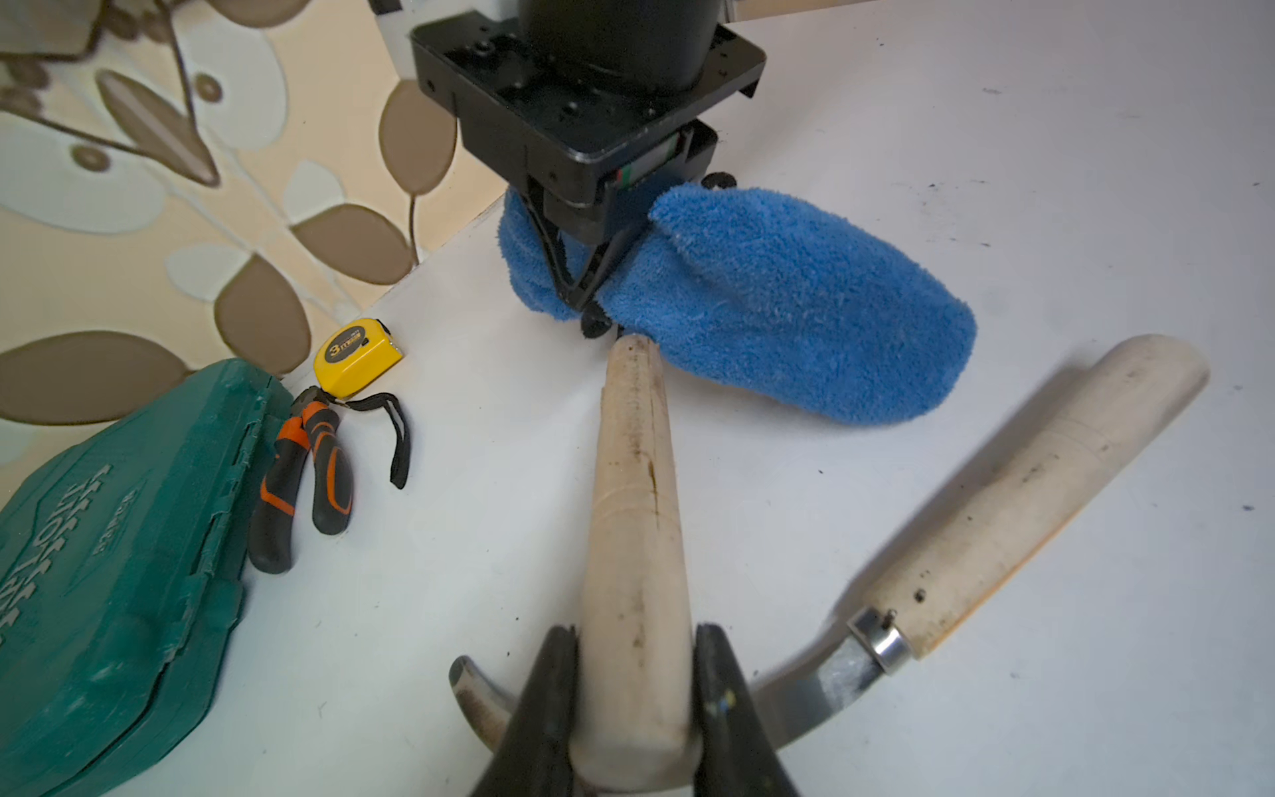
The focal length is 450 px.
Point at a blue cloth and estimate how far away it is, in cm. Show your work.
Location: (777, 303)
Edges: (640, 240), (956, 378)
Span in the image = sqrt((956 - 640)^2 + (378 - 240)^2) = 345 px
True span ≈ 12.1 cm
Depth = focal length * true span / span in the image = 450 * 12.1 / 345 = 15.8 cm
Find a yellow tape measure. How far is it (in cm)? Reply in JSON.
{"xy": [360, 353], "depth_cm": 32.8}
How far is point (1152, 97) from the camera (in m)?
0.235
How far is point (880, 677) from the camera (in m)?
0.136
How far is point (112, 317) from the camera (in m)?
0.344
